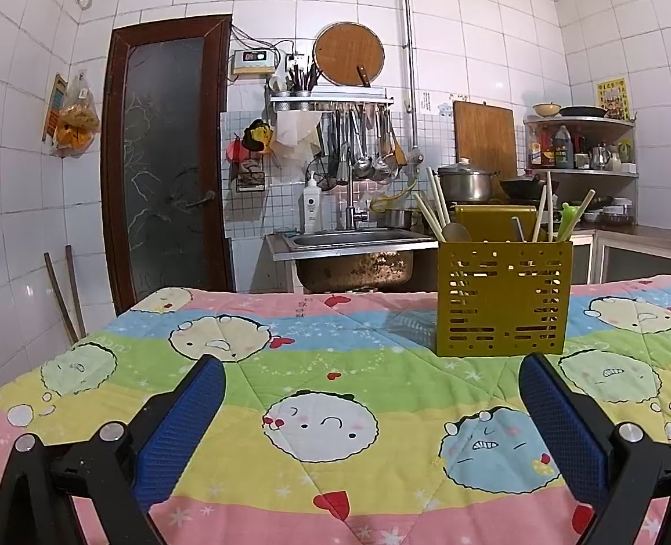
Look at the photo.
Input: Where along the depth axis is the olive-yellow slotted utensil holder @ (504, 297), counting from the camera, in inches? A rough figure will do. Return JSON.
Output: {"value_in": 14}
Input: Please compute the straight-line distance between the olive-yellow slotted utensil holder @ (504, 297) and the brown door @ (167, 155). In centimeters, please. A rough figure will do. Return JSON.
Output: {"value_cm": 164}
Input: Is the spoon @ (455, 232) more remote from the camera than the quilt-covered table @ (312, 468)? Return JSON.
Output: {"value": true}
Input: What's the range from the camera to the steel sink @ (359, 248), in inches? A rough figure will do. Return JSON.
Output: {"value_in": 46}
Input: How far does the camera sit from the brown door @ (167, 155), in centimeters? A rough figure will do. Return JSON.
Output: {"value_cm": 152}
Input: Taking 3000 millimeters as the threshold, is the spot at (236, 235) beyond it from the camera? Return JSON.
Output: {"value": false}
